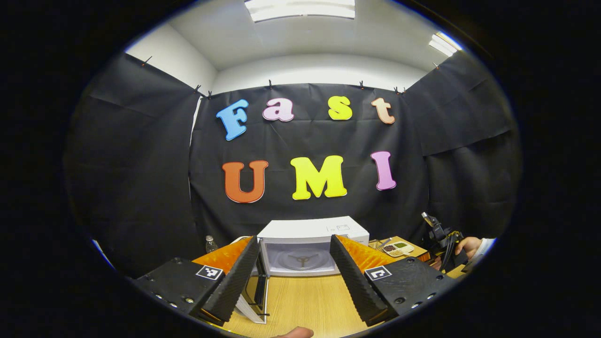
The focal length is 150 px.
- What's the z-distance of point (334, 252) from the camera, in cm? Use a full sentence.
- Point (334, 252) sits 13.0 centimeters from the camera.
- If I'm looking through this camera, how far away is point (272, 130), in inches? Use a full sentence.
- Along the camera's viewing axis, point (272, 130) is 39.3 inches out.
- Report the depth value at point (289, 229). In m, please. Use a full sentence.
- From where the picture was taken, point (289, 229) is about 0.562 meters away.
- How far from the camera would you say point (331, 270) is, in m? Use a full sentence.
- Relative to the camera, point (331, 270) sits at a depth of 0.447 meters.
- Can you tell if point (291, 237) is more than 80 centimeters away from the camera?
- Nope.
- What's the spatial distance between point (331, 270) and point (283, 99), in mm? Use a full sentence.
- Taking depth into account, point (331, 270) and point (283, 99) are 1243 millimeters apart.
